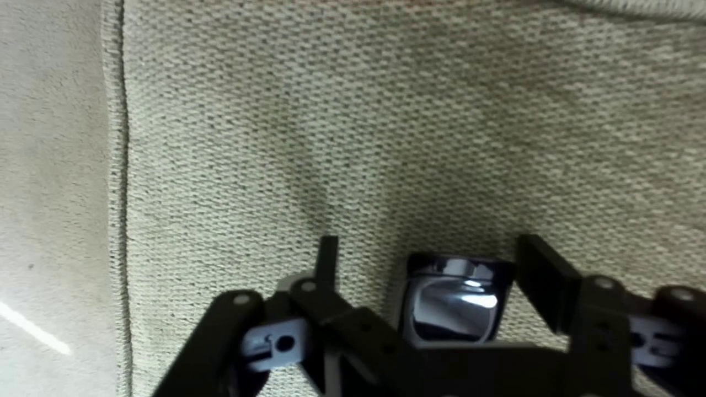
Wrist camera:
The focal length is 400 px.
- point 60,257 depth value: 781 mm
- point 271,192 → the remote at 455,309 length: 86 mm
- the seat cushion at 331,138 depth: 158 mm
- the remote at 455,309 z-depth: 150 mm
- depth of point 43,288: 817 mm
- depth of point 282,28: 146 mm
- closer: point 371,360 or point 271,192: point 371,360
